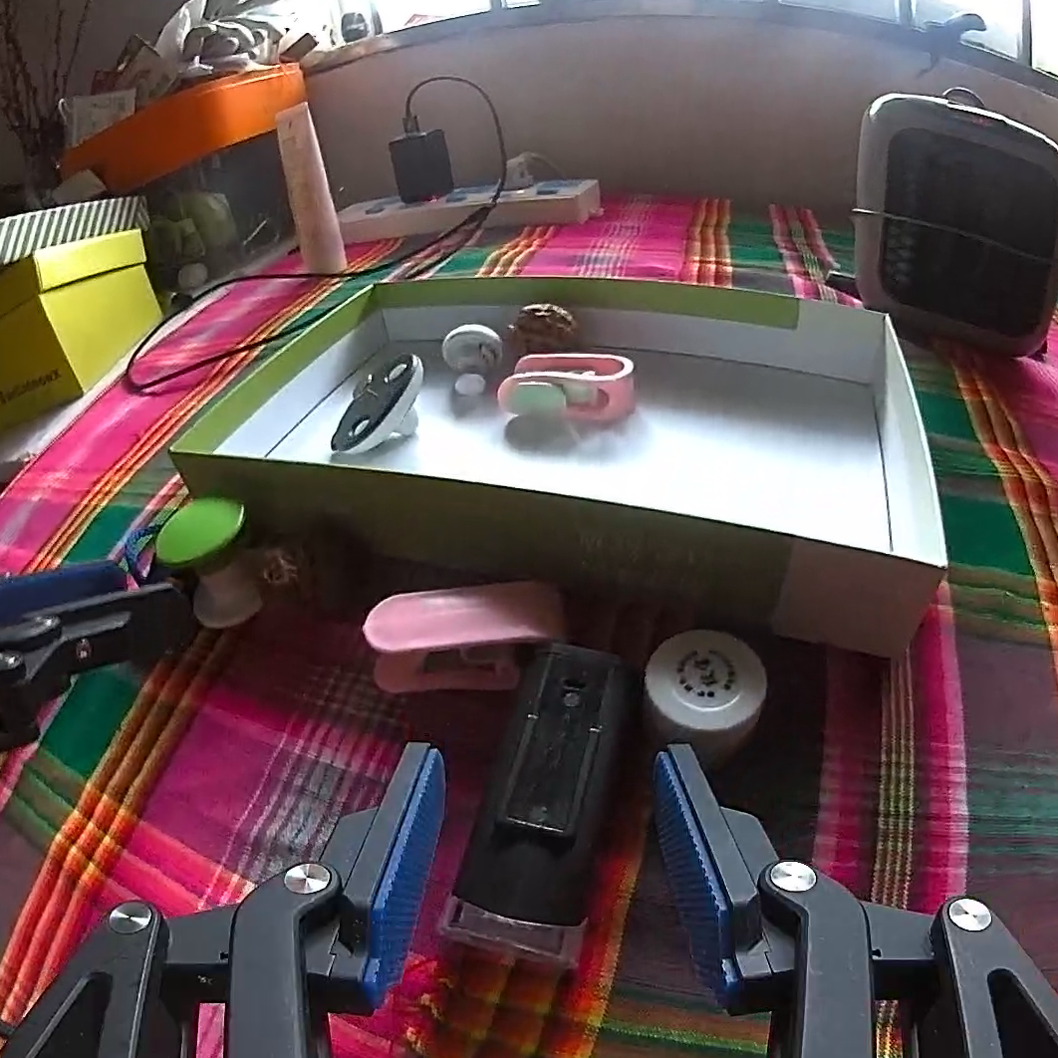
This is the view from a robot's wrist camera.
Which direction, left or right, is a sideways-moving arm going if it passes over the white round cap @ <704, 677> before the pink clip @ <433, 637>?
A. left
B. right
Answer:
A
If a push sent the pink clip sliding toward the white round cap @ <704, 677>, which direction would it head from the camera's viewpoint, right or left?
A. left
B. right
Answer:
B
